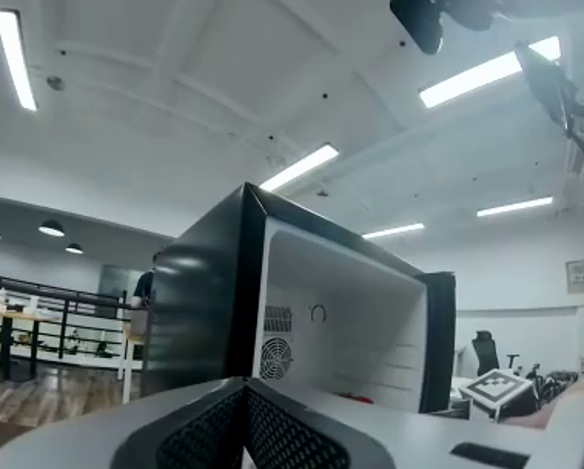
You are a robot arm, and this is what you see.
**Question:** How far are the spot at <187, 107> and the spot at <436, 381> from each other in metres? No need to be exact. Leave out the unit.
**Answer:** 3.5

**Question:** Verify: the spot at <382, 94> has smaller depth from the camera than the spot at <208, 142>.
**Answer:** Yes

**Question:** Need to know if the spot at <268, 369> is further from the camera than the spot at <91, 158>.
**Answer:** No

